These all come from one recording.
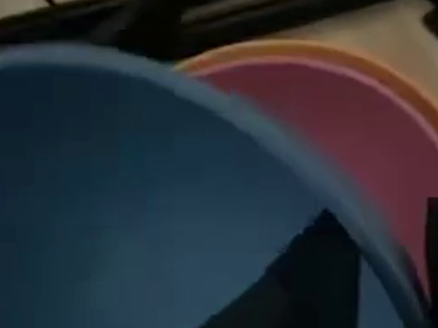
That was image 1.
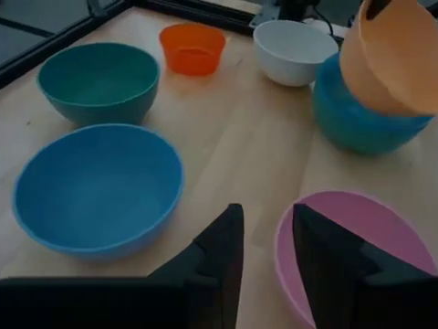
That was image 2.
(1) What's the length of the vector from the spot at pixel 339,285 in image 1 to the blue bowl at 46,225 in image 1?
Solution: about 100 millimeters
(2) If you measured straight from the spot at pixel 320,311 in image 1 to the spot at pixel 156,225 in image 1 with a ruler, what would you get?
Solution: about 87 millimeters
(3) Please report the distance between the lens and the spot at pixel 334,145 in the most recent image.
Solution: about 450 millimeters
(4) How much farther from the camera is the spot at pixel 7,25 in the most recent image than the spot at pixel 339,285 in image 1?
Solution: 2103 millimeters
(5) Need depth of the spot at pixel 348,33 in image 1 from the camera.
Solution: about 418 millimeters
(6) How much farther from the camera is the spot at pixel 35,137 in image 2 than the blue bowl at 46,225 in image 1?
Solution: 272 millimeters
